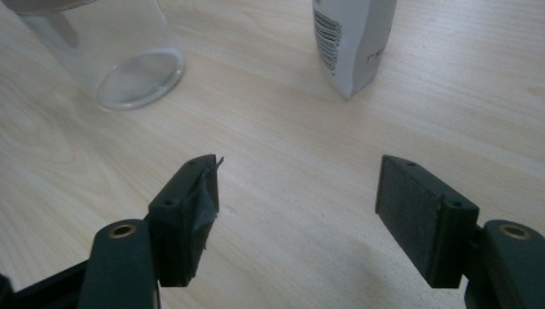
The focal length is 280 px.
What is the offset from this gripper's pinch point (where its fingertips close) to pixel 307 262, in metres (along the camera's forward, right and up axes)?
(0.018, 0.008, -0.044)

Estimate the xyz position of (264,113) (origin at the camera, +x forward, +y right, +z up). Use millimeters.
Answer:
(189, -5, 27)

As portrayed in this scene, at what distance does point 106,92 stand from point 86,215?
8.8 cm

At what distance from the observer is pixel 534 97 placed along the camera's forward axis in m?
0.166

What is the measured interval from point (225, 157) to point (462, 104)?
0.149m

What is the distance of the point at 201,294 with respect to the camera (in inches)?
5.07

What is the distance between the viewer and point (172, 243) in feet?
0.217

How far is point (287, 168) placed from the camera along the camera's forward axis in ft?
0.531

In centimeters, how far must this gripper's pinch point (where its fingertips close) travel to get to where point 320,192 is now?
4.4

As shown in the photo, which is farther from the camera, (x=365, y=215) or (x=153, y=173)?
(x=153, y=173)

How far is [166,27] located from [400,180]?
195 mm

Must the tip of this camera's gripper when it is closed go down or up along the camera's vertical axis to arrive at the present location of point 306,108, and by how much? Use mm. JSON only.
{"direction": "up", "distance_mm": 37}

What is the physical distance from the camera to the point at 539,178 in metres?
0.137

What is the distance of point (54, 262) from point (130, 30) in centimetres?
14.2

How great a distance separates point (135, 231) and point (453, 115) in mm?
179

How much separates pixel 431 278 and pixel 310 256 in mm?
66

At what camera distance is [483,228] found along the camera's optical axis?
0.065 m

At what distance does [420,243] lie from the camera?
7.5 cm

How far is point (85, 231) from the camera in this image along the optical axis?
157mm

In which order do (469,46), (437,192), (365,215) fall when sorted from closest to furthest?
(437,192) < (365,215) < (469,46)

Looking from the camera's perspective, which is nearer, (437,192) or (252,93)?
(437,192)

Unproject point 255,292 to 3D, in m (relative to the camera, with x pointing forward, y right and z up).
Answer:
(0.126, -0.008, -0.062)

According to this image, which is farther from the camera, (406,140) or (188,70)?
(188,70)

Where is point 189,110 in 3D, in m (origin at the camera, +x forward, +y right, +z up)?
(0.202, -0.060, 0.032)

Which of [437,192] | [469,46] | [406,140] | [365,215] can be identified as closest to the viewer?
[437,192]

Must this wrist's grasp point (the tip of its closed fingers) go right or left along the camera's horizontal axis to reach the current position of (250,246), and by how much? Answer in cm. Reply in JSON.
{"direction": "left", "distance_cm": 2.0}

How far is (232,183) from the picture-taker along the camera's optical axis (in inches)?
6.35
